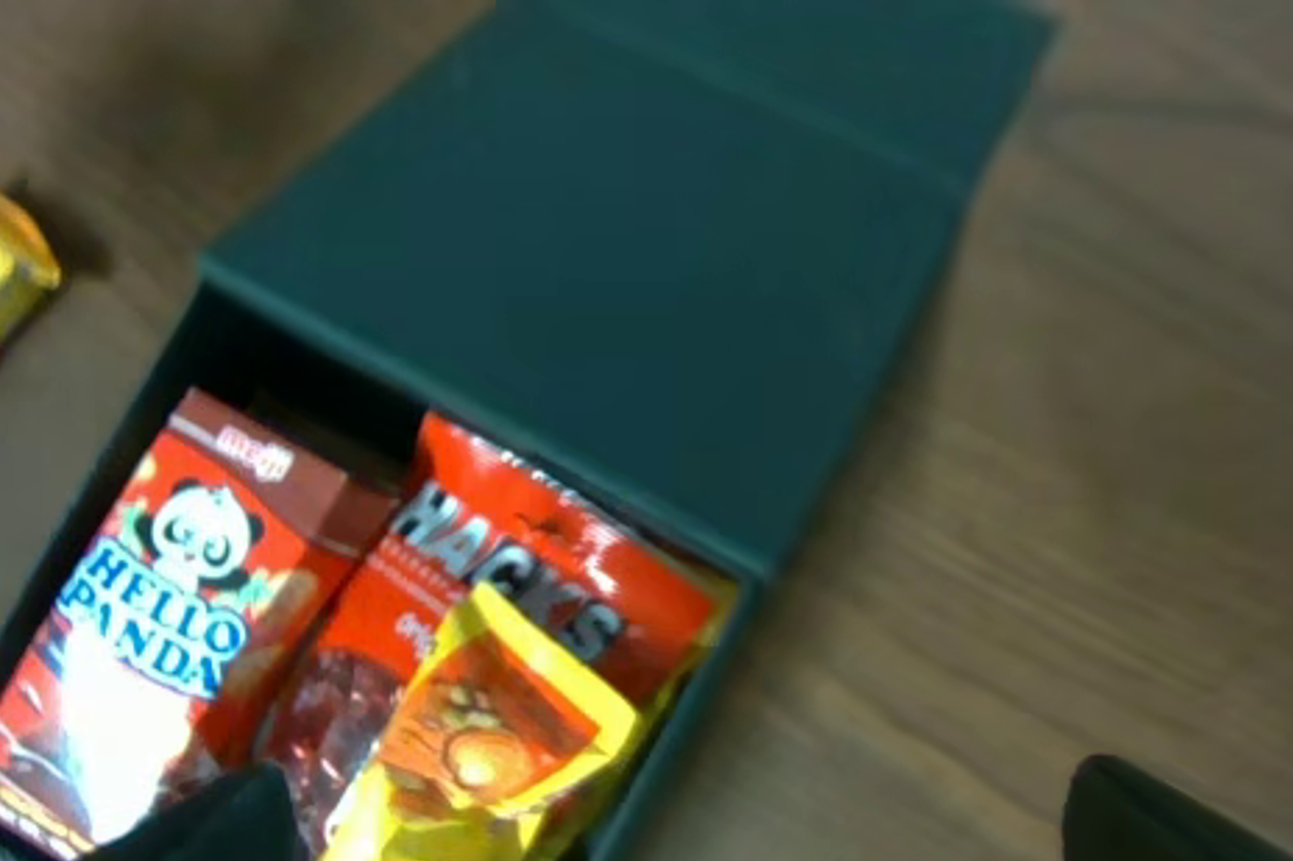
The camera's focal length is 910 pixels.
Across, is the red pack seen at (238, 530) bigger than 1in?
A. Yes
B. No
A

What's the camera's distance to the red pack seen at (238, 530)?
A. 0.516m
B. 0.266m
B

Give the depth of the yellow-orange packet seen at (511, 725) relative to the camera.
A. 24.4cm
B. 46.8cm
A

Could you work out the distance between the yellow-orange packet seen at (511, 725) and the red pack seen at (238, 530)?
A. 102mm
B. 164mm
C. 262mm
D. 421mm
A

